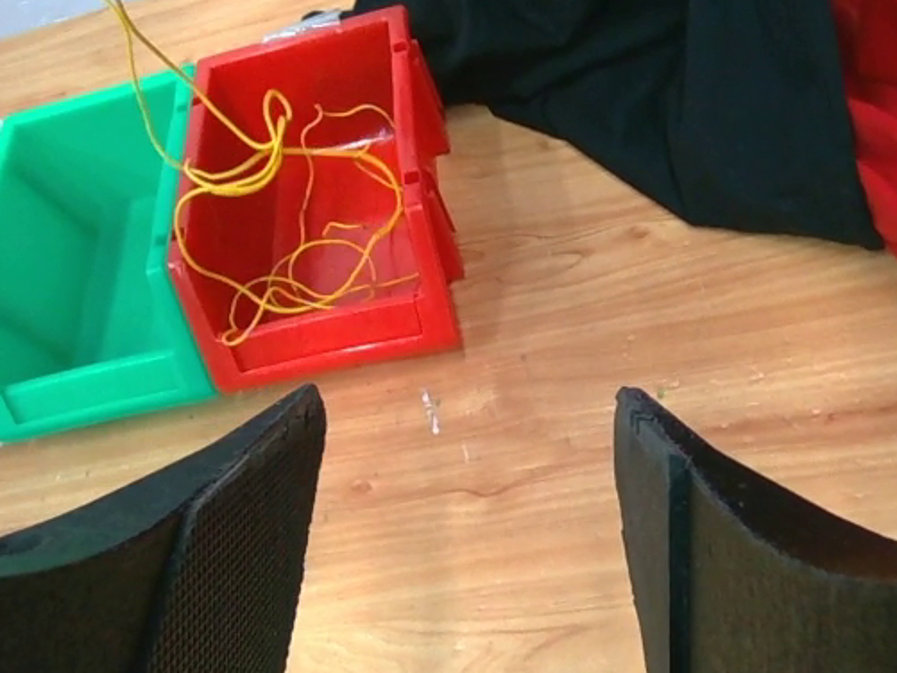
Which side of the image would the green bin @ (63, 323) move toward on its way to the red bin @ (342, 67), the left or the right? right
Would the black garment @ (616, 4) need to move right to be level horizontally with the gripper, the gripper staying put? no
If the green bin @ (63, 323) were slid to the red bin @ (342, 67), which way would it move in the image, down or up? up
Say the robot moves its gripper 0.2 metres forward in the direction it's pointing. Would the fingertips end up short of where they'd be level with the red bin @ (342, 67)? yes
